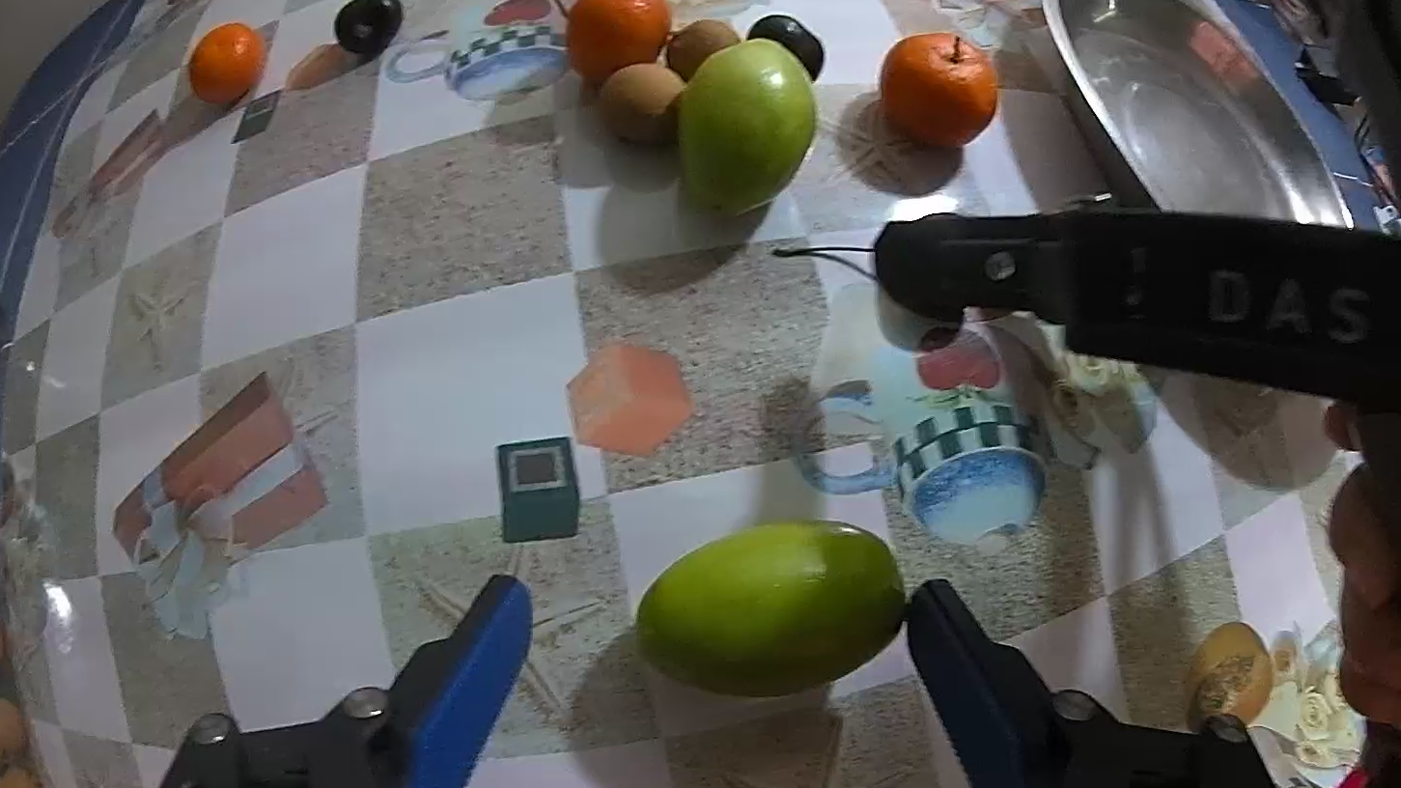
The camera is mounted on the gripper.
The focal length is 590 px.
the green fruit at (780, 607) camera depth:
10.8 cm
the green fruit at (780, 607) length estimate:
5.5 cm
